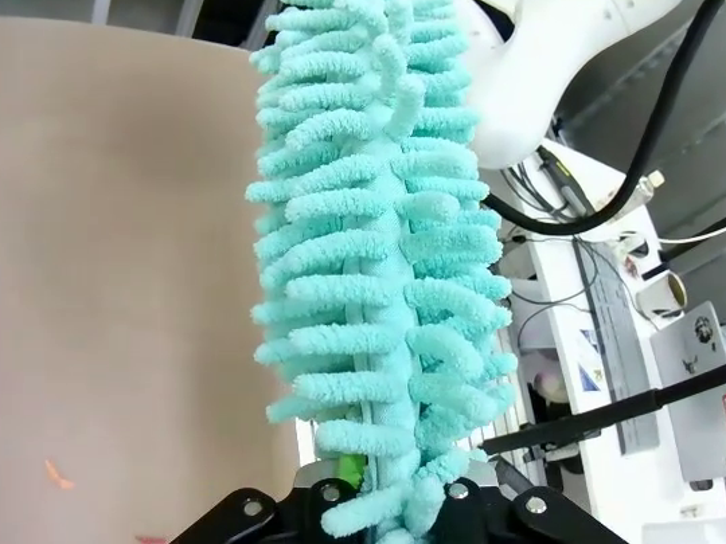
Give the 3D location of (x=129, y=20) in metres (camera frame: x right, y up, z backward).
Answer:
(-0.916, 1.000, -1.592)

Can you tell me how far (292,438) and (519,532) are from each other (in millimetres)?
418

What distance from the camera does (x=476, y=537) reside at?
8.5cm

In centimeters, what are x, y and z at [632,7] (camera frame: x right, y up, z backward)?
(28.6, 28.7, -41.1)

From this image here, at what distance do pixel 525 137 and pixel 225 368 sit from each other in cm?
39.7

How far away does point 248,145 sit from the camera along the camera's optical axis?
24.01 inches

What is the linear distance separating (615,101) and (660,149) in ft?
1.505

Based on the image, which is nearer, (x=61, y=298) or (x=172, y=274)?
(x=61, y=298)

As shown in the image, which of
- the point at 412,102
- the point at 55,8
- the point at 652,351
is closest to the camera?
the point at 412,102

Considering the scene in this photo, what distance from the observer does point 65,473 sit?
0.353 m

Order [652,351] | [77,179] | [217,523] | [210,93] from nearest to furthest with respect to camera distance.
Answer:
[217,523] < [77,179] < [210,93] < [652,351]

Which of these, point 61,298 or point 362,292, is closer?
point 362,292

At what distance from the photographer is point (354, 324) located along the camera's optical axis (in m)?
0.112

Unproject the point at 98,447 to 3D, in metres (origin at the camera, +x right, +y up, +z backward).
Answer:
(-0.243, -0.158, -0.380)

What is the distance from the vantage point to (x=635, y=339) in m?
0.889

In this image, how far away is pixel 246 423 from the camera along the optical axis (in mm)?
460

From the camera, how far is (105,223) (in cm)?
47.4

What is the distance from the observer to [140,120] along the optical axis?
1.797 ft

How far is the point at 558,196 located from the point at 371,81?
947 mm

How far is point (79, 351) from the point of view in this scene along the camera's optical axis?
0.409 m

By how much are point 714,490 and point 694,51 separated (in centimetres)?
90.2

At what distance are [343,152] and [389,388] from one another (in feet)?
0.192

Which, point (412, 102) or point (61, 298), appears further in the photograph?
point (61, 298)
